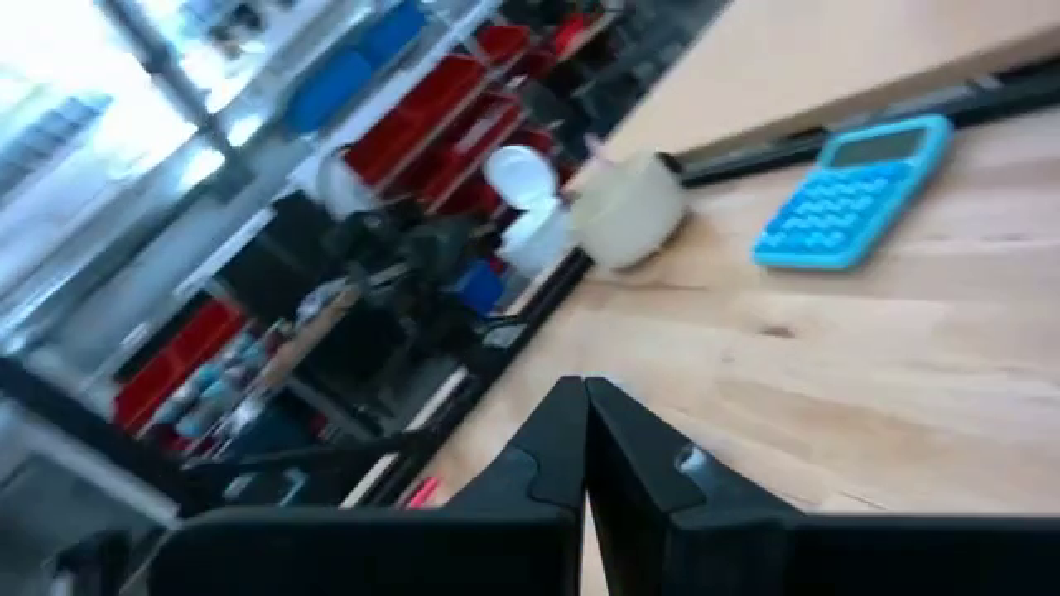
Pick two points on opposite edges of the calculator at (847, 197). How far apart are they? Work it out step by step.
Actual span ≈ 16.2 cm
Edge pixels: (791, 267), (912, 118)
Span in the image = sqrt((912 - 791)^2 + (267 - 118)^2) = 192 px
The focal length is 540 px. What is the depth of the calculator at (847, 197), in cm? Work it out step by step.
Distance from the camera = focal length * actual span / span in the image = 540 * 16.2 / 192 = 45.6 cm
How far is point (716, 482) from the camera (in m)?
0.063
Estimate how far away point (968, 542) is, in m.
0.035
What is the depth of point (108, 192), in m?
3.203
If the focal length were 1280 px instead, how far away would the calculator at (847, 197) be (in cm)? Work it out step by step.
Distance from the camera = focal length * actual span / span in the image = 1280 * 16.2 / 192 = 108.0 cm
